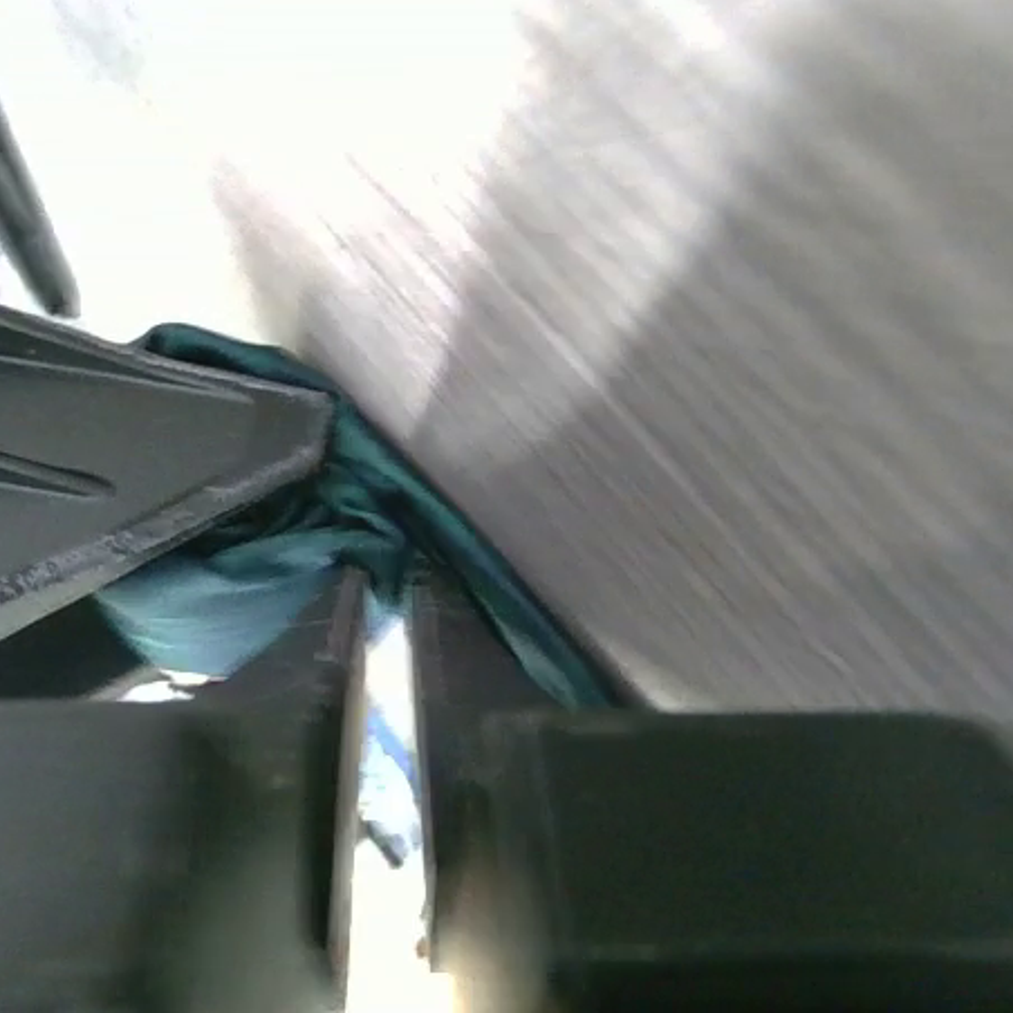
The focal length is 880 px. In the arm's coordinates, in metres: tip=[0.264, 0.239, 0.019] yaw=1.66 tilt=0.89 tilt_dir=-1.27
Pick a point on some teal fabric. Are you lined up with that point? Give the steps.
Teal fabric: pixel (370, 514)
Going straight down, the gripper lands at: (390, 580)
Gap right in the image ≈ -0.006 m
Gap up in the image ≈ 0.013 m
Image right, in the arm's axes = (cos(yaw), sin(yaw)) = (cos(1.66), sin(1.66)) = (-0.089, 0.996)
Image up, in the arm's axes = (-sin(yaw), cos(yaw)) = (-0.996, -0.089)
Move = gap right * image right + gap up * image up = -0.006 * (-0.089, 0.996) + 0.013 * (-0.996, -0.089) = (-0.012, -0.007) m
Target = tip + move = (0.264, 0.239) + (-0.012, -0.007) = (0.252, 0.232) m
Length of the move = sqrt((-0.012)^2 + (-0.007)^2) = 0.014 m
Lined up (within 0.02 m)? 0.014 < 0.02, so yes
